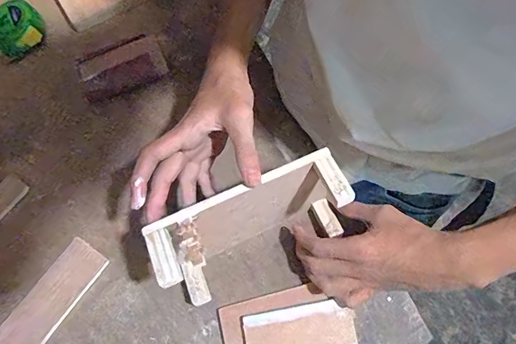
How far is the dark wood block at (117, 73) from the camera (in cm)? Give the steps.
Edge pixels: (78, 74), (164, 41)
Physical size ≈ 12.2 cm
Apparent size = √((164 − 78)² + (74 − 41)²) = 92 px
Focal length ≈ 380 px
Distance from the camera = focal length × physical size / apparent size = 380 × 12.2 / 92 = 50.4 cm
